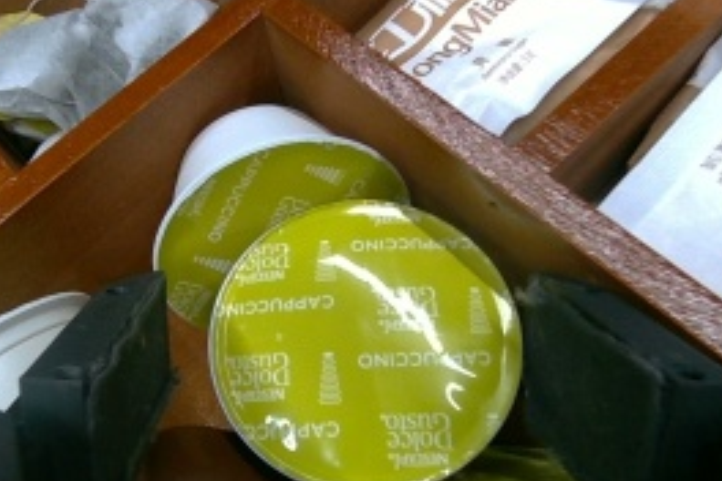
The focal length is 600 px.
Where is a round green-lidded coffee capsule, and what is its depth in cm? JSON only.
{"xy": [365, 345], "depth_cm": 9.9}
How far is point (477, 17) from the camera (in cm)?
12.7
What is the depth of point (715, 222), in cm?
9.7
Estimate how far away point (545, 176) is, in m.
0.094
